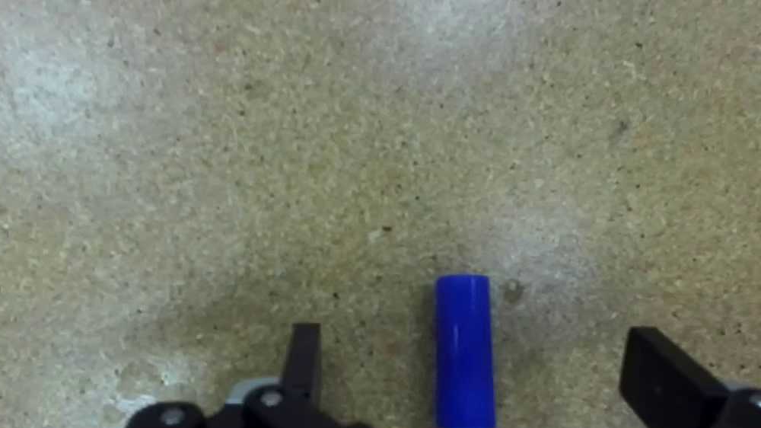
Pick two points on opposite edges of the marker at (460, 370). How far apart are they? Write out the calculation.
Real size ≈ 1.8 cm
Edges: (435, 371), (493, 369)
Size in the image = √((493 - 435)² + (371 - 369)²) = 58 px
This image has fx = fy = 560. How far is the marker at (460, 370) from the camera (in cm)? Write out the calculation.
Depth = focal length · real size / size in the image = 560 · 1.8 / 58 = 17.4 cm
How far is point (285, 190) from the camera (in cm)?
17.5
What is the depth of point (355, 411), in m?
0.169
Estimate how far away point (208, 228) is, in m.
0.169
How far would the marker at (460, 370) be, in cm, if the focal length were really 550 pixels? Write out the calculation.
Depth = focal length · real size / size in the image = 550 · 1.8 / 58 = 17.1 cm
